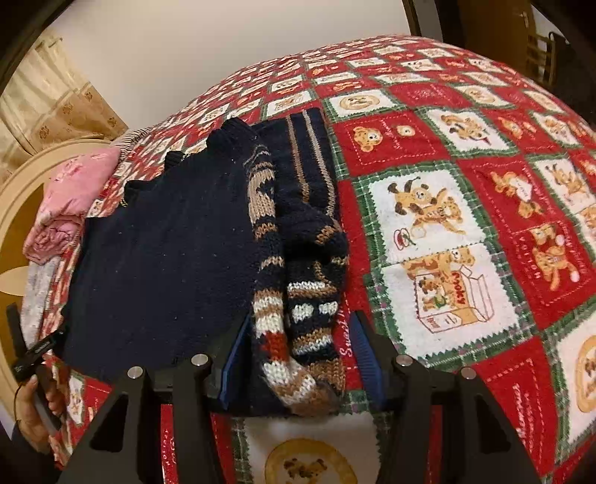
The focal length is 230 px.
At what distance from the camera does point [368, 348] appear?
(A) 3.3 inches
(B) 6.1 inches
A
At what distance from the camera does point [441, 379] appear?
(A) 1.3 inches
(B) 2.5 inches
B
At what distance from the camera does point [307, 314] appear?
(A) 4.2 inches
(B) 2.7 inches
A
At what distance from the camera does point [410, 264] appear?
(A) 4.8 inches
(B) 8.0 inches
A
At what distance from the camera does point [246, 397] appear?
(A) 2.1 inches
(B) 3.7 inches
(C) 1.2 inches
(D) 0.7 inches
B
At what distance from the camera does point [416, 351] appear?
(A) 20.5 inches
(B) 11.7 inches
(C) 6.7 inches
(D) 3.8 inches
D
